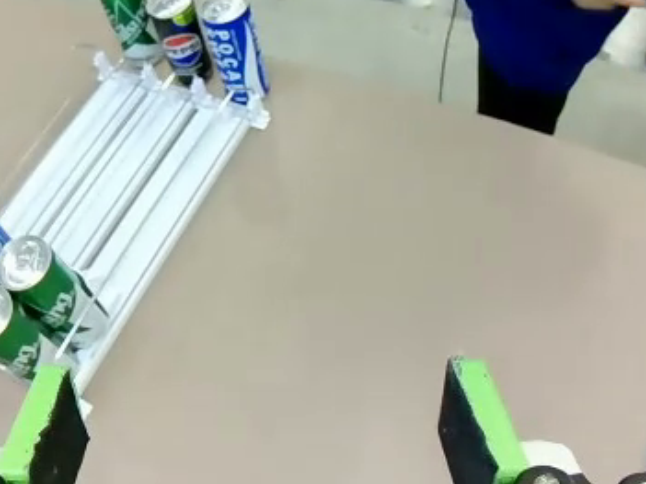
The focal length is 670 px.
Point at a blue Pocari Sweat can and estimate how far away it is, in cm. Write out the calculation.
Location: (225, 11)
Endpoints: (210, 53), (257, 41)
Apparent size = √((257 - 210)² + (53 - 41)²) = 49 px
Real size ≈ 5.1 cm
Depth = focal length · real size / apparent size = 670 · 5.1 / 49 = 69.7 cm
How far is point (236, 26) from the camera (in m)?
0.678
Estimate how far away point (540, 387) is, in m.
0.530
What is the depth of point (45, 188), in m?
0.737
